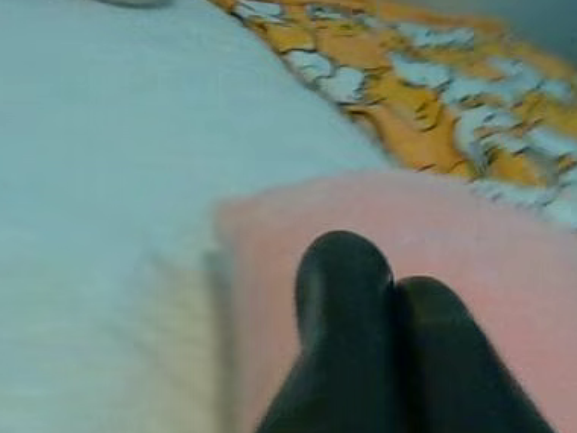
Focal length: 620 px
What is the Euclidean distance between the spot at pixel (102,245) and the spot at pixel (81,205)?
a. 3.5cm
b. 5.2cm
b. 5.2cm
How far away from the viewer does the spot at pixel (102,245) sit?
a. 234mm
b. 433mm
b. 433mm
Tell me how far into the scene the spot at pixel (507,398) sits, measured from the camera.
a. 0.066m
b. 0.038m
a. 0.066m
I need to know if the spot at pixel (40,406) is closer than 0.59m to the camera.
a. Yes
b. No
a. Yes
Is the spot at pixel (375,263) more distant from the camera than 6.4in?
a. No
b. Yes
a. No
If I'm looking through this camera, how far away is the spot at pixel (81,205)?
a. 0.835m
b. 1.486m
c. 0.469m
c. 0.469m
